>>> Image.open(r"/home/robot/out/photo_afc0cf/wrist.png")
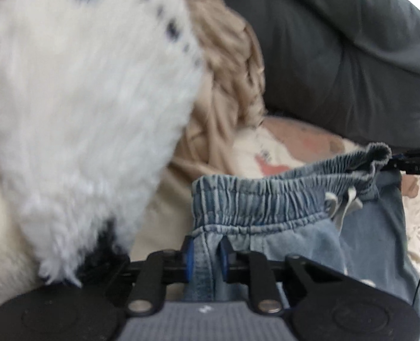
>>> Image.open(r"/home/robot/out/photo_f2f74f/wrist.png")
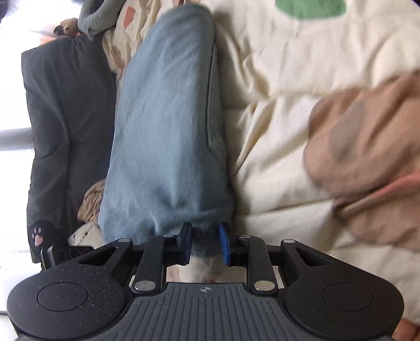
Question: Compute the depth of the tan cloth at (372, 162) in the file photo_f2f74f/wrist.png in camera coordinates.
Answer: Seen from the camera, the tan cloth at (372, 162) in the file photo_f2f74f/wrist.png lies at a depth of 78 millimetres.

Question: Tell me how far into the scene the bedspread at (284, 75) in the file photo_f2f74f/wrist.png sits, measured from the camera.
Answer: From where the picture was taken, the bedspread at (284, 75) in the file photo_f2f74f/wrist.png is about 140 millimetres away.

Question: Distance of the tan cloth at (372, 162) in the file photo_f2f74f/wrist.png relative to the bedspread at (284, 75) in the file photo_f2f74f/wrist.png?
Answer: As the crow flies, the bedspread at (284, 75) in the file photo_f2f74f/wrist.png to the tan cloth at (372, 162) in the file photo_f2f74f/wrist.png is 96 millimetres.

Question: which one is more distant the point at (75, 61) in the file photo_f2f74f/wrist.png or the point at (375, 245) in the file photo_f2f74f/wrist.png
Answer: Of the two, the point at (75, 61) in the file photo_f2f74f/wrist.png and the point at (375, 245) in the file photo_f2f74f/wrist.png, the farther is the point at (75, 61) in the file photo_f2f74f/wrist.png.

